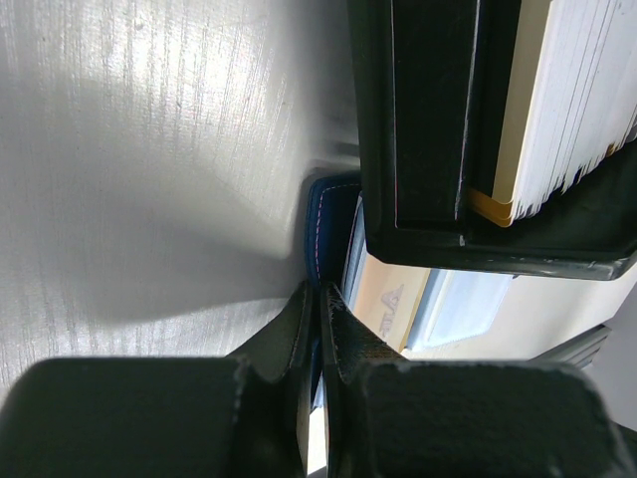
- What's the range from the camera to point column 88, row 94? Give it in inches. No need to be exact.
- I'd say 3in.
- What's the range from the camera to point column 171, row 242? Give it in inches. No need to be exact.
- I'd say 4in.
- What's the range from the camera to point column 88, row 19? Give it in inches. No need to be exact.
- I'd say 3in.
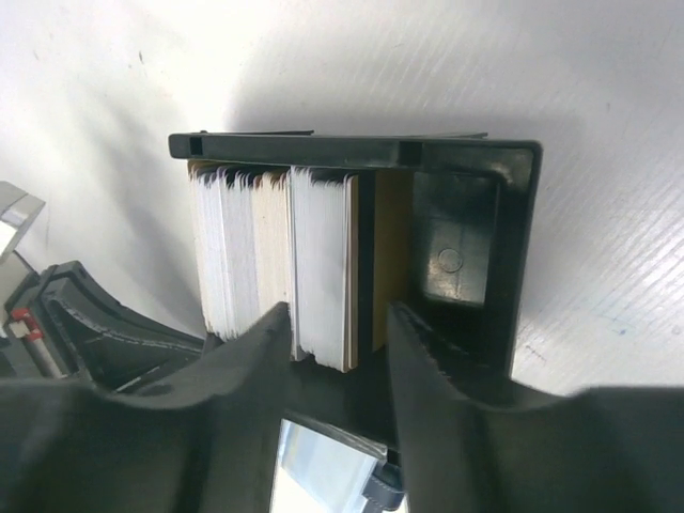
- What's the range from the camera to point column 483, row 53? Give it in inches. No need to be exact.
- I'd say 7in.
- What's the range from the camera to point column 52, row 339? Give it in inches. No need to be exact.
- I'd say 9in.
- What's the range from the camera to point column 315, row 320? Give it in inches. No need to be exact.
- I'd say 7in.
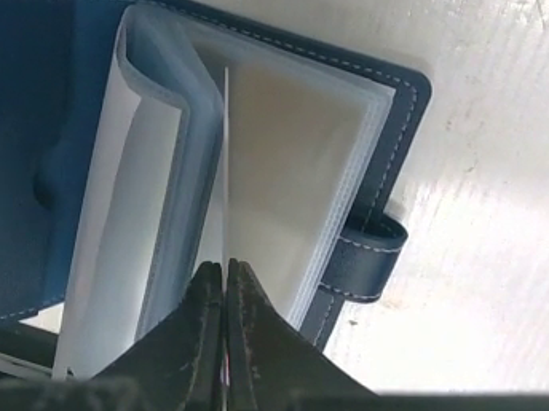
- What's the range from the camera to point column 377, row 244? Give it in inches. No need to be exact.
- I'd say 7in.
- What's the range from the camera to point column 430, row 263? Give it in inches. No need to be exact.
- I'd say 8in.
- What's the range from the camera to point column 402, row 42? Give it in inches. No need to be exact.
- I'd say 6in.
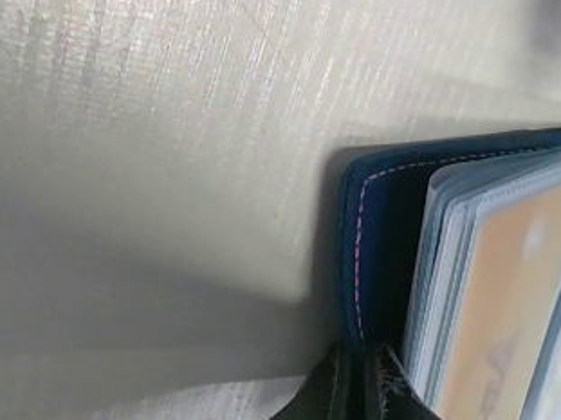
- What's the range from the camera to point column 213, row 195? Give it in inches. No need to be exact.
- I'd say 5in.
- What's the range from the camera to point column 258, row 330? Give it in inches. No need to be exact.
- I'd say 5in.
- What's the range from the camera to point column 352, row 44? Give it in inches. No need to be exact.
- I'd say 5in.
